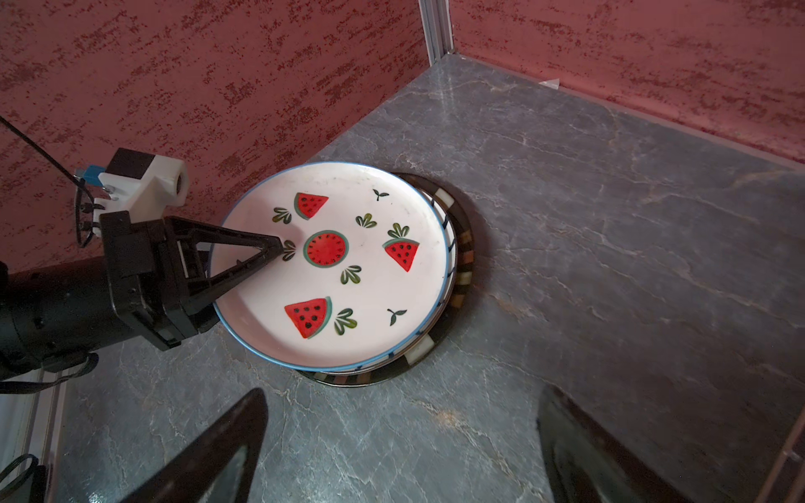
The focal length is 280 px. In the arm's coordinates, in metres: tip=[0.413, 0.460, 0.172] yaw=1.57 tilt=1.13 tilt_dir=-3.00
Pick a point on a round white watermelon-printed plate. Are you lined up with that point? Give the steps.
Round white watermelon-printed plate: at (348, 278)
Spot straight below the gripper: (454, 441)
Gap right in the picture ≈ -0.078 m
Gap up in the picture ≈ 0.120 m
Picture right, in the arm's axes = (cos(yaw), sin(yaw)) = (cos(1.57), sin(1.57)) = (0.001, 1.000)
Picture up, in the arm's axes = (-sin(yaw), cos(yaw)) = (-1.000, 0.001)
Move = gap right × picture right + gap up × picture up = -0.078 × (0.001, 1.000) + 0.120 × (-1.000, 0.001) = (-0.120, -0.078) m
Target = tip + move = (0.413, 0.460) + (-0.120, -0.078) = (0.293, 0.382) m
Distance to move = √((-0.120)² + (-0.078)²) = 0.143 m
Lined up (within 0.02 m)? 0.143 ≥ 0.02, so no
